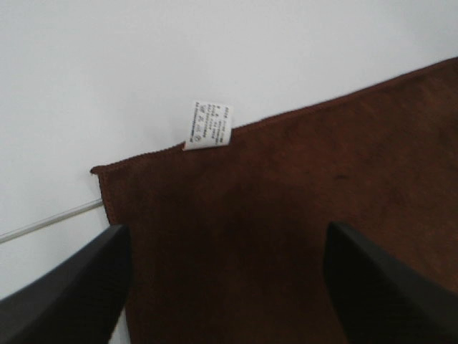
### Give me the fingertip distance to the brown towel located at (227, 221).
0.104 m.

